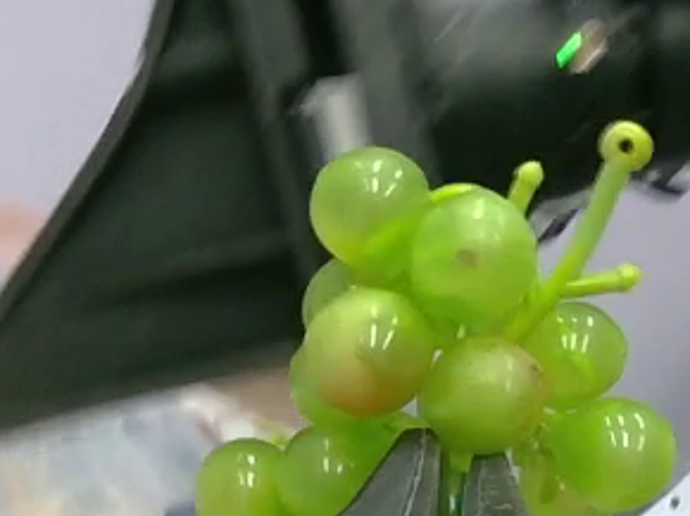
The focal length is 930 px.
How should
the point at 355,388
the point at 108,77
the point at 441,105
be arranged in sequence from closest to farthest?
the point at 355,388
the point at 441,105
the point at 108,77

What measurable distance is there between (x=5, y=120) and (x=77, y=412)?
22.52 inches

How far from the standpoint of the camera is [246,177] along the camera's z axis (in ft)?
0.631

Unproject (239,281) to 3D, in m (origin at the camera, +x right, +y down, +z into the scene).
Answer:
(-0.021, 0.005, 0.192)

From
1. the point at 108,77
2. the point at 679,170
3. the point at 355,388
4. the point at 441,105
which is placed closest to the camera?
the point at 355,388

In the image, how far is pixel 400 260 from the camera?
0.489ft

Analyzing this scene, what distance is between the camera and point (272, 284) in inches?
7.55

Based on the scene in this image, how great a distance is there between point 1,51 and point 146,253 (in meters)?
0.558

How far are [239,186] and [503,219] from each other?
0.069m

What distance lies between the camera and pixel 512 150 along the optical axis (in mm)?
192

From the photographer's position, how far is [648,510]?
477 millimetres

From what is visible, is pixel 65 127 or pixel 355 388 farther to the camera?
pixel 65 127

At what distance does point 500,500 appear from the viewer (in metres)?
0.111

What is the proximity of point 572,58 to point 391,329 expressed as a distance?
0.083 meters

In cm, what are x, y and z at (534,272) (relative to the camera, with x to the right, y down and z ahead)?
(2.9, 0.2, 14.2)

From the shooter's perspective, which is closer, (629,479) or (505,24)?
(629,479)

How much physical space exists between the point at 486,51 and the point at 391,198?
54 millimetres

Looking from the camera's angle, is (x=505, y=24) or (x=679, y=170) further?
(x=679, y=170)

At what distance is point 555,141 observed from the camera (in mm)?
194

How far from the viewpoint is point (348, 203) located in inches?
5.89

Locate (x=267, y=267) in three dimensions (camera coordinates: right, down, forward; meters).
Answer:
(-0.015, 0.002, 0.191)

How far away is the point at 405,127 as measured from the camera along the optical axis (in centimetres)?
17.5

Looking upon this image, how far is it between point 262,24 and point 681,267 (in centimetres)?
61.8
